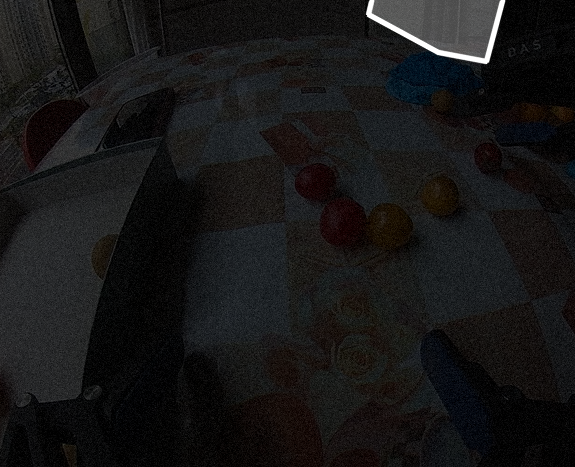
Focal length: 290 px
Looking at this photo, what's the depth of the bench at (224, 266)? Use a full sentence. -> The estimated depth of the bench at (224, 266) from the camera is 14.3 cm.
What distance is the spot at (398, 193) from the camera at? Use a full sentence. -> The distance from the camera to the spot at (398, 193) is 16.8 cm.
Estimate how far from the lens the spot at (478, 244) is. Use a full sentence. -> The estimated depth of the spot at (478, 244) from the camera is 13.7 cm.
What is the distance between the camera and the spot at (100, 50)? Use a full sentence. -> Along the camera's viewing axis, the spot at (100, 50) is 103.3 cm out.
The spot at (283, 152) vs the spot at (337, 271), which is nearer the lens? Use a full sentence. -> Of the spot at (283, 152) and the spot at (337, 271), the one in front from the camera's view is the spot at (337, 271).
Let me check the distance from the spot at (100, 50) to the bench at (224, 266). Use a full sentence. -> The 3D distance between the spot at (100, 50) and the bench at (224, 266) comes to 163.8 cm.
